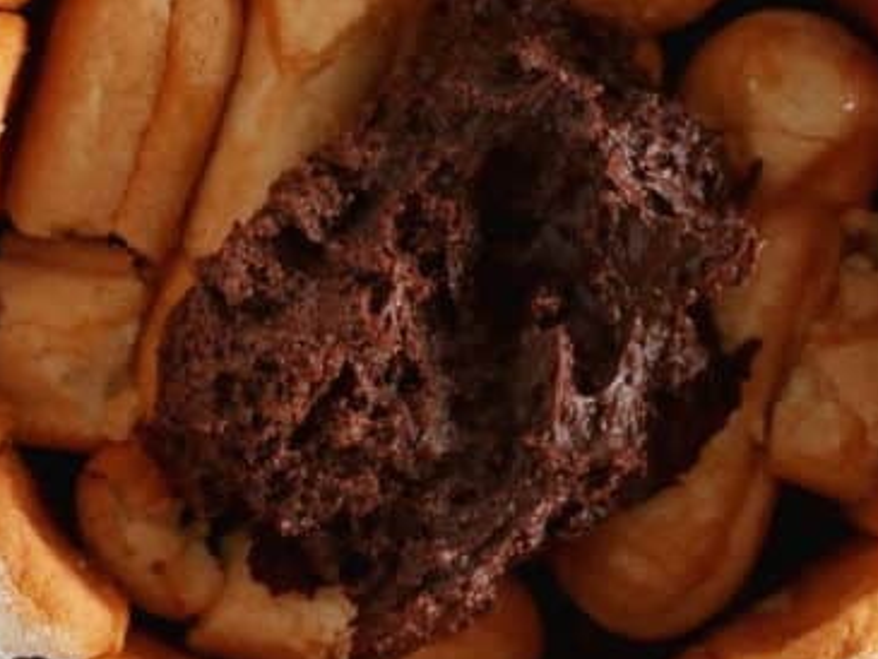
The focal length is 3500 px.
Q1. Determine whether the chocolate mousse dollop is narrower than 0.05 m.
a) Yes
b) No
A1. b

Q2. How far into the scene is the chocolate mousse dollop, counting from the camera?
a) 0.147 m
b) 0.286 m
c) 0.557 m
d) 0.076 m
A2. c

